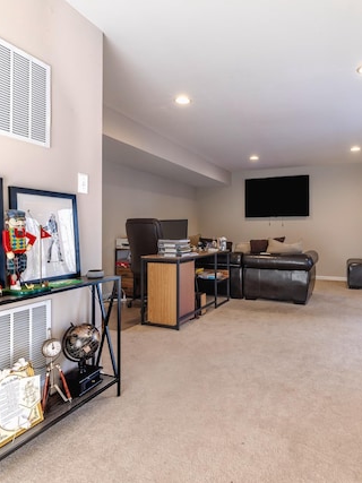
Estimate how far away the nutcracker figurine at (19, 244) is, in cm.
135.3
